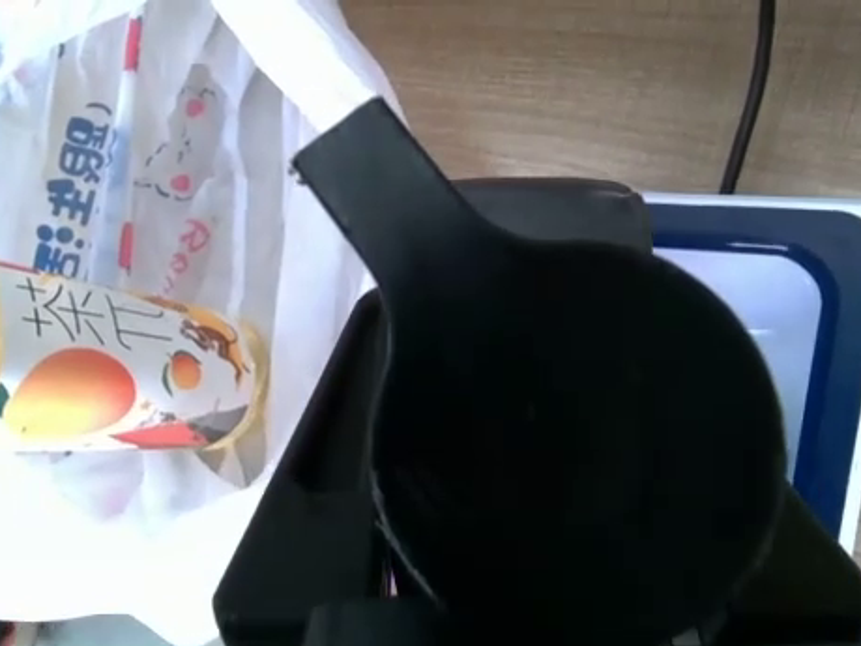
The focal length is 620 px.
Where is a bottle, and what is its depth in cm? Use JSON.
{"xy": [8, 358], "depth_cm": 20.3}
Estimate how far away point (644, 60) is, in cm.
24.8
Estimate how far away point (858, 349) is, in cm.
15.2
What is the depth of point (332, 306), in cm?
27.5
